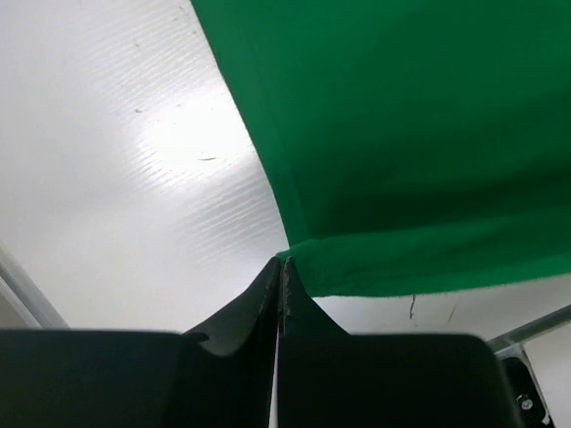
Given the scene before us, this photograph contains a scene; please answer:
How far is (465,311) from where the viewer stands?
1.028 feet

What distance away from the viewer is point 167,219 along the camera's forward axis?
295mm

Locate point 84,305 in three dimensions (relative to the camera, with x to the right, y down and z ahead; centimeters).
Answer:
(-16.5, 7.5, 31.6)

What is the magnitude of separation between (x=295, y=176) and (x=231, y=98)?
0.231ft

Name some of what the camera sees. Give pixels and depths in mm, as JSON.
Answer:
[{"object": "green cloth", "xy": [424, 129], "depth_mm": 261}]

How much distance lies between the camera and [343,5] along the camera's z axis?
24.2 cm

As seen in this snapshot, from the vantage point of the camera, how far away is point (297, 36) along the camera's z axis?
251mm

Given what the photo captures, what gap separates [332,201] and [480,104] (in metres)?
0.119

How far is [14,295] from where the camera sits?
0.315 meters

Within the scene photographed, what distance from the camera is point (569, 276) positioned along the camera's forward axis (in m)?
0.303

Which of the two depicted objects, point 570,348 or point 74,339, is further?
point 570,348

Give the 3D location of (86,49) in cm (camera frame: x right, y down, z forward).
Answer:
(-13.4, -11.1, 26.4)

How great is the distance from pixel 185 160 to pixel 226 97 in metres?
0.054

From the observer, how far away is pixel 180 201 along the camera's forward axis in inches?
11.46

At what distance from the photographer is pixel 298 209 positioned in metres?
0.291

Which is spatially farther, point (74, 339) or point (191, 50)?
point (191, 50)

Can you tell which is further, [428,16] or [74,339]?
[428,16]

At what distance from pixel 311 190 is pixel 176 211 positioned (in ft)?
0.336
